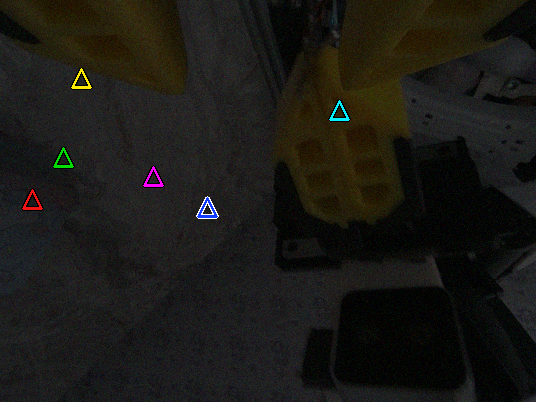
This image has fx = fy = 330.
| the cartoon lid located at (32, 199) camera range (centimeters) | 27.4 |
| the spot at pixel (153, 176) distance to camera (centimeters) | 44.9 |
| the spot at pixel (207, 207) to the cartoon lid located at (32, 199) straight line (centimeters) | 31.5 |
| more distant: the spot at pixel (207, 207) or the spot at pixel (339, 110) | spot at pixel (207, 207) |
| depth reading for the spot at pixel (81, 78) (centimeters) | 31.3 |
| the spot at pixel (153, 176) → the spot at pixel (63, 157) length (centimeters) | 12.0 |
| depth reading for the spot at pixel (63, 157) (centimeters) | 34.6 |
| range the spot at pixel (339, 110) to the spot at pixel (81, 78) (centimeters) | 30.4 |
